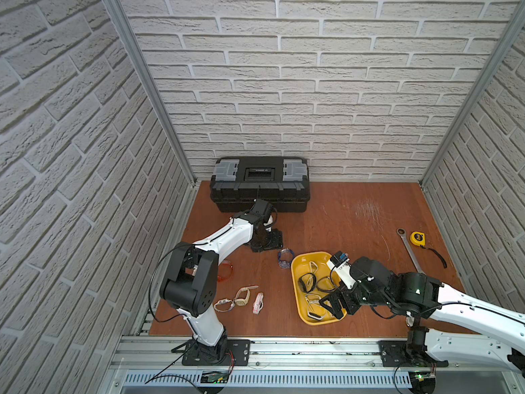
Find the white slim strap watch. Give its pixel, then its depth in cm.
(314, 267), 91.1 cm
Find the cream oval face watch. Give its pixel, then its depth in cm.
(311, 315), 81.4 cm
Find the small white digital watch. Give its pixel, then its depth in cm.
(224, 300), 83.3 cm
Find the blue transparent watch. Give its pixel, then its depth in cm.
(285, 255), 97.1 cm
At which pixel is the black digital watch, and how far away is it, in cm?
(306, 282), 88.6 cm
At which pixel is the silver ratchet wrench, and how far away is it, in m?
(401, 231), 1.040 m
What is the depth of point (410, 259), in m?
0.96
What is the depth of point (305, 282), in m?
0.89
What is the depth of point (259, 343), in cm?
79.0
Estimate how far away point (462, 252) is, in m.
0.98
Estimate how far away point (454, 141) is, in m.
1.04
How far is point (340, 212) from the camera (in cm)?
111.4
